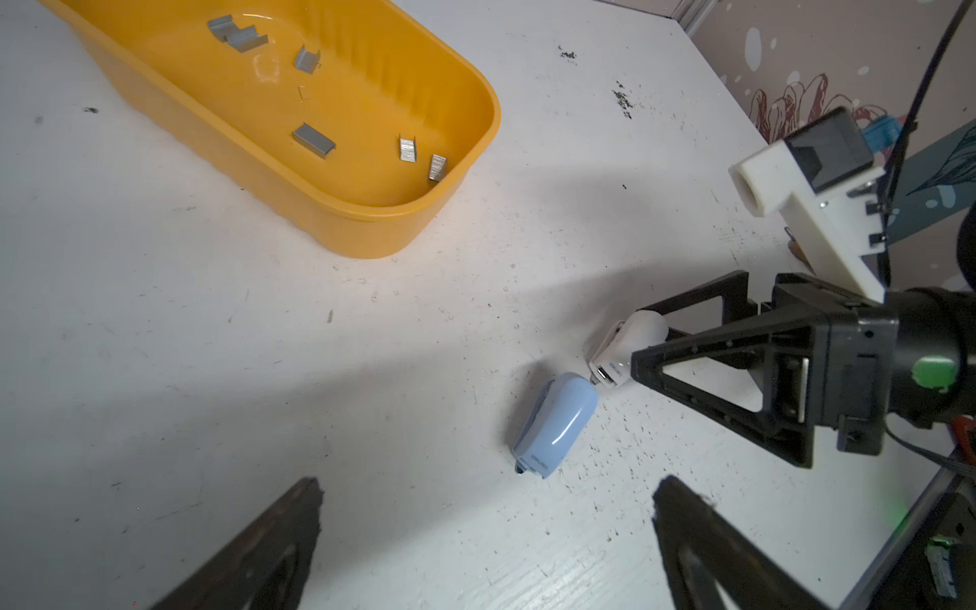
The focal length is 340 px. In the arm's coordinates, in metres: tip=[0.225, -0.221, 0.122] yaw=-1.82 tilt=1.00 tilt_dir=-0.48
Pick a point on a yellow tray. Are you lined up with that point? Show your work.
Yellow tray: pixel (391, 85)
Going straight down, the gripper lands at: (412, 497)
Offset right in the picture ≈ -0.047 m
Offset up in the picture ≈ 0.283 m
Picture right, in the arm's axes = (cos(yaw), sin(yaw)) = (cos(-1.82), sin(-1.82)) = (-0.247, -0.969)
Picture up, in the arm's axes = (-sin(yaw), cos(yaw)) = (0.969, -0.247)
Move = offset right * picture right + offset up * picture up = -0.047 * (-0.247, -0.969) + 0.283 * (0.969, -0.247) = (0.286, -0.024) m
New position = tip + move = (0.225, -0.221) + (0.286, -0.024) = (0.511, -0.245) m
Distance to move = sqrt(0.286^2 + (-0.024)^2) = 0.287 m
Lined up (within 0.02 m)? 0.287 >= 0.02, so no
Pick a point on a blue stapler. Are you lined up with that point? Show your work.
Blue stapler: pixel (564, 407)
Going straight down, the gripper lands at: (412, 497)
Offset right in the picture ≈ 0.077 m
Offset up in the picture ≈ 0.041 m
Picture right, in the arm's axes = (cos(yaw), sin(yaw)) = (cos(-1.82), sin(-1.82)) = (-0.247, -0.969)
Picture up, in the arm's axes = (-sin(yaw), cos(yaw)) = (0.969, -0.247)
Move = offset right * picture right + offset up * picture up = 0.077 * (-0.247, -0.969) + 0.041 * (0.969, -0.247) = (0.021, -0.085) m
New position = tip + move = (0.225, -0.221) + (0.021, -0.085) = (0.246, -0.306) m
Distance to move = sqrt(0.021^2 + (-0.085)^2) = 0.088 m
Lined up (within 0.02 m)? 0.088 >= 0.02, so no
